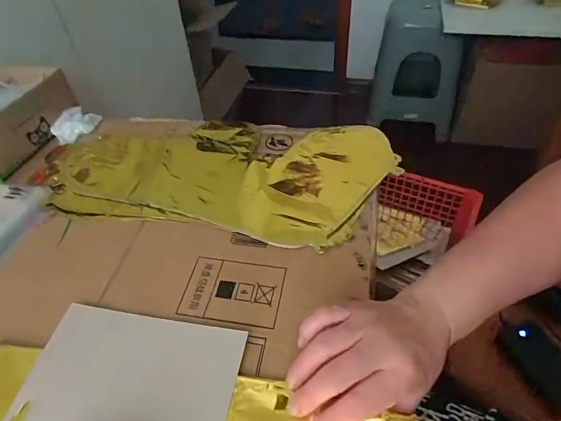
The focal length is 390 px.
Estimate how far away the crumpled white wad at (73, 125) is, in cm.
56.6
